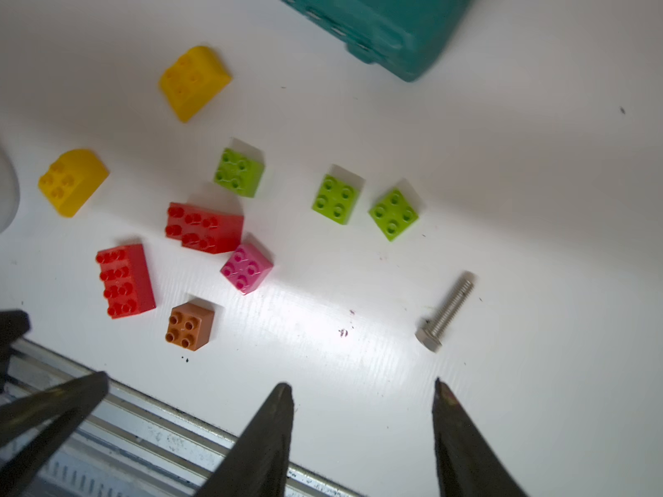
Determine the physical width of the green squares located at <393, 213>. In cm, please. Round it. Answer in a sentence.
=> Measured across, the green squares located at <393, 213> comes to 3 cm.
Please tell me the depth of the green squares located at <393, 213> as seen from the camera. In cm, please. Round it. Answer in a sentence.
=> The camera sees the green squares located at <393, 213> at a depth of 24 cm.
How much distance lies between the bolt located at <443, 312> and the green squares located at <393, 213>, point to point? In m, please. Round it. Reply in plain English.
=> Straight-line distance, the bolt located at <443, 312> to the green squares located at <393, 213>: 0.10 m.
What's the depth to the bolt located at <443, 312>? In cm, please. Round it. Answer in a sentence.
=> The z-distance from the camera to the bolt located at <443, 312> is 25 cm.
